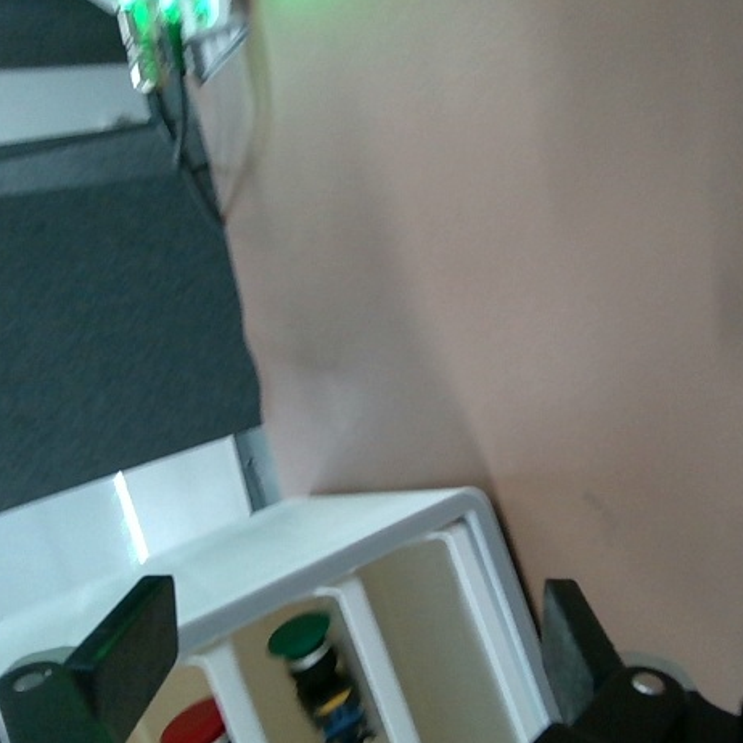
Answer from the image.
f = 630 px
Q1. Sweeping sideways from the photo's centre, which direction gets you to the red cap at (x=198, y=724) before you hit the edge, right or left?
A1. Left.

Q2. If the image were cropped to keep only x >= width / 2, would the red cap at (x=198, y=724) be cut out?
A2. Yes.

